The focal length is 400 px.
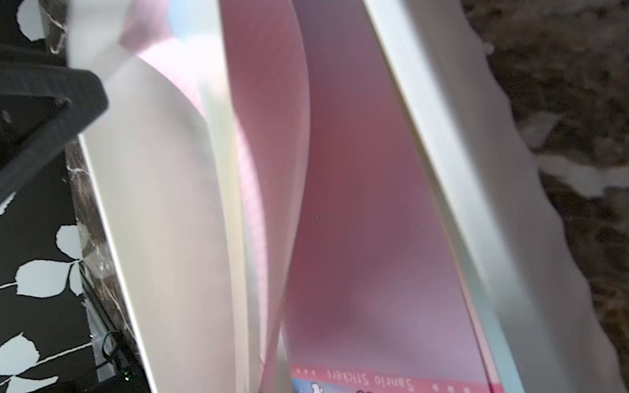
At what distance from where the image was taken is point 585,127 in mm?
112

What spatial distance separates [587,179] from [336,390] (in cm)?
10.2

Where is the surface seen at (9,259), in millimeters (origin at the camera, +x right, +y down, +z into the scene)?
(-530, 103, 607)

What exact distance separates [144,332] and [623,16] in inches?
6.31

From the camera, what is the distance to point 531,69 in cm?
11.7

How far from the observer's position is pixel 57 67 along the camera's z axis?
0.443 ft

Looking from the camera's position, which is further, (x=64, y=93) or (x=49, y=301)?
(x=49, y=301)

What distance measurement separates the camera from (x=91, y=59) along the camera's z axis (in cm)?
14.5

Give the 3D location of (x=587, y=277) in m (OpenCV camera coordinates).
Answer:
(0.069, 0.020, 0.119)

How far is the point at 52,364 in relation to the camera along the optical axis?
27.75 inches

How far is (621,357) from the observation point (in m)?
0.12

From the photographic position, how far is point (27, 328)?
0.66m

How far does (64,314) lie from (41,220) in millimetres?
186

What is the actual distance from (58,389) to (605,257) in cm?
54.5

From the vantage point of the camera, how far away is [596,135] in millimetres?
111

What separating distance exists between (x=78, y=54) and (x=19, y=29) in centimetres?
57.5

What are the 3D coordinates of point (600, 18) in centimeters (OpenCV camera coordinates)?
(6.5, -3.9, 10.5)

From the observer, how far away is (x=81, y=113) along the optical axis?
0.456 feet
